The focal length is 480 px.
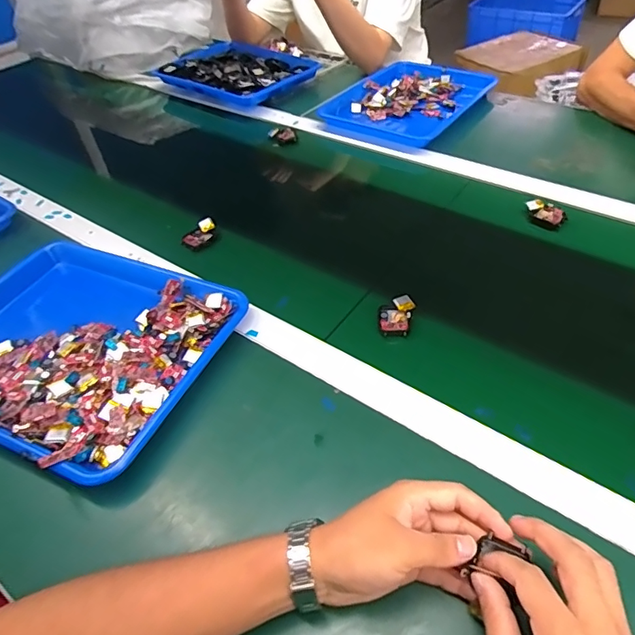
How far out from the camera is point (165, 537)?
425 mm

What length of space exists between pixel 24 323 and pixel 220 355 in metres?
0.299

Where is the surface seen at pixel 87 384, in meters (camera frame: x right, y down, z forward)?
(-0.235, 0.068, 0.517)

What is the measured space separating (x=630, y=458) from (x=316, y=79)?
0.920 m

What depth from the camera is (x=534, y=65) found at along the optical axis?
1949mm

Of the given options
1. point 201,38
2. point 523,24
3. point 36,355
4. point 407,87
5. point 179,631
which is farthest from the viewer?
point 523,24

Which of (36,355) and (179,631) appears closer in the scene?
(179,631)

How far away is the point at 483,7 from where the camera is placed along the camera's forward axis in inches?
90.52

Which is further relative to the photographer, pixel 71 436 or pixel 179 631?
pixel 71 436

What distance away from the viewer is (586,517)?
39.1 cm

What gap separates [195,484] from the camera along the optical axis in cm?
45.0

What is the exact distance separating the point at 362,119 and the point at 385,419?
633 mm

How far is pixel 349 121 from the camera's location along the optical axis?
885 mm

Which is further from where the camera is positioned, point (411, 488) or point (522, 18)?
point (522, 18)

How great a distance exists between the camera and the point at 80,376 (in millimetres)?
528

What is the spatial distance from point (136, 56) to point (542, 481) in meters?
1.203

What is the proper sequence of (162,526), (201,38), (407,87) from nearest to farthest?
(162,526)
(407,87)
(201,38)

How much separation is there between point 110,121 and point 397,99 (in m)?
0.766

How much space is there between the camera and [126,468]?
0.450 m

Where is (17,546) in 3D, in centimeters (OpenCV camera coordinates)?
(-26.1, 20.0, 45.4)

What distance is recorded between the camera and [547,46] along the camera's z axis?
196.7cm

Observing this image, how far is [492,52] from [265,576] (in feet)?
7.762

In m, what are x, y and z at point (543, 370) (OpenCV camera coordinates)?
(0.219, 0.051, 0.451)
